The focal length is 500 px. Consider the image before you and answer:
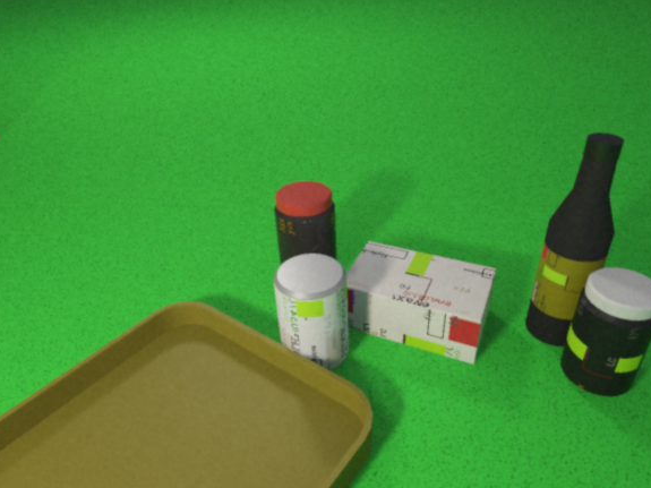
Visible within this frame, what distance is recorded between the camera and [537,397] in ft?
1.628

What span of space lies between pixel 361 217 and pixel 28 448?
529 mm

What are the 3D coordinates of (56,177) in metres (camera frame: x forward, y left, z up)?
(0.980, 0.537, 0.133)

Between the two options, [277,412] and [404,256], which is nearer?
[277,412]

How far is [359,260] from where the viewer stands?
596 mm

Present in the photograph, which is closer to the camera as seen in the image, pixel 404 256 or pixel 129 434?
pixel 129 434

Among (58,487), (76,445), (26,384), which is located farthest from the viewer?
(26,384)

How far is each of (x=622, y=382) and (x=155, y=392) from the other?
46.1 cm

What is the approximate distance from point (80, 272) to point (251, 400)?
361mm

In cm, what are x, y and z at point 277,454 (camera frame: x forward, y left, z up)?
(45.2, 4.3, -19.1)

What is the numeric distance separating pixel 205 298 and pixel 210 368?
0.127 m

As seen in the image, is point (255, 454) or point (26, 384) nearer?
point (255, 454)

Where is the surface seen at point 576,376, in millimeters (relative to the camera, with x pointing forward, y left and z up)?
(495, -249, -131)

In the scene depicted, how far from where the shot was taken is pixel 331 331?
1.646 feet

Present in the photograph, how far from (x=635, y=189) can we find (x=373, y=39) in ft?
4.476

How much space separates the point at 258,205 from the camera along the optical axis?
84.9cm

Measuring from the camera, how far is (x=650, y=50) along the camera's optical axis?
1.618 metres

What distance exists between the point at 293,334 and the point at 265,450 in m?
0.110

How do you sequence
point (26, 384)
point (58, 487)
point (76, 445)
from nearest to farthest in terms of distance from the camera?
point (58, 487)
point (76, 445)
point (26, 384)

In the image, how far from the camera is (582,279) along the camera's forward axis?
49.9 cm

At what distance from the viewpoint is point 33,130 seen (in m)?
1.215

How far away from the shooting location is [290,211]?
1.931 feet

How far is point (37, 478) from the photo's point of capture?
0.441 m
